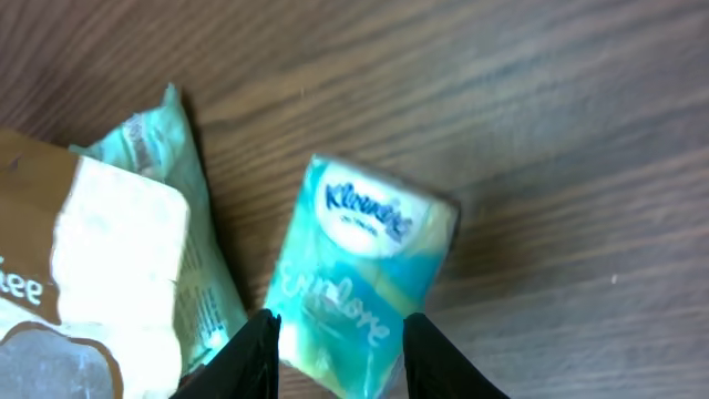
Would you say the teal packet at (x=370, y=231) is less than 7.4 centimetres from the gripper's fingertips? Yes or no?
yes

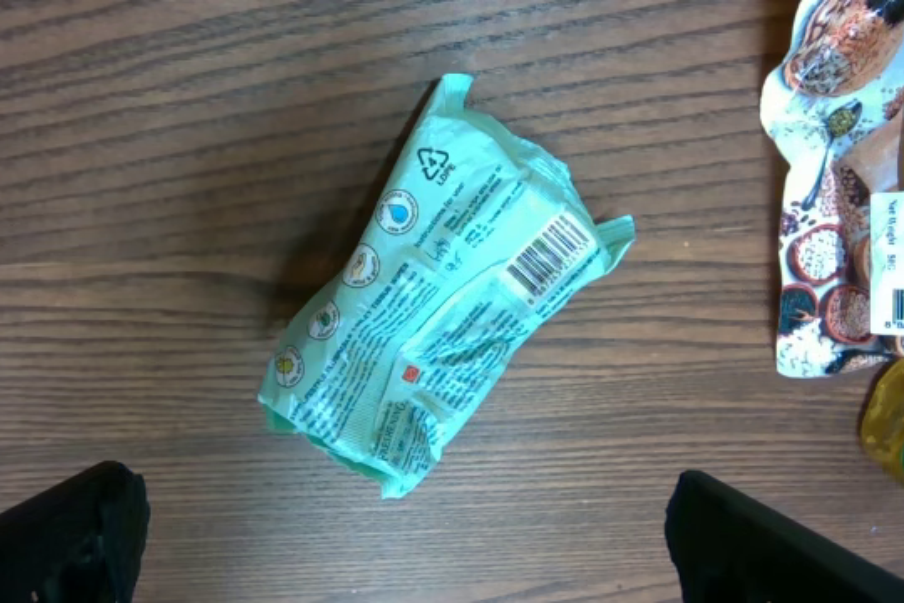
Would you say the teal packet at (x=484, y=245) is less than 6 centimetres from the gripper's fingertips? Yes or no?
no

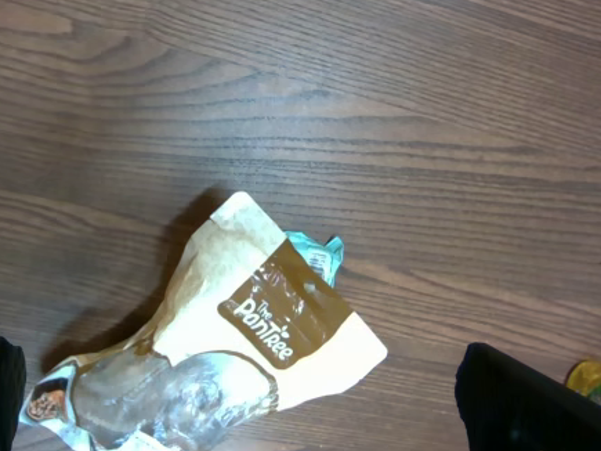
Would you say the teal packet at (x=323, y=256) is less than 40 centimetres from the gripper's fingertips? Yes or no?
yes

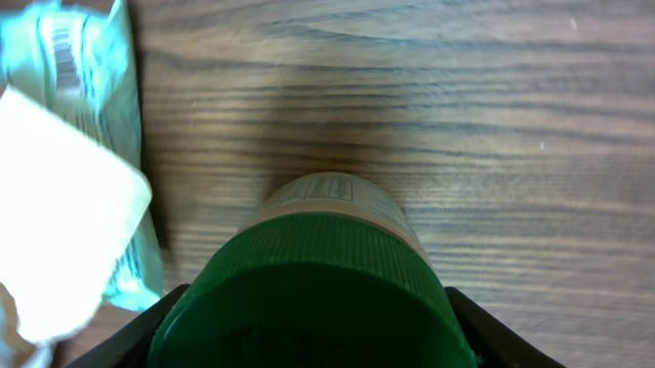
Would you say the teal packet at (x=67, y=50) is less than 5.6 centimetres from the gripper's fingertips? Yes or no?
no

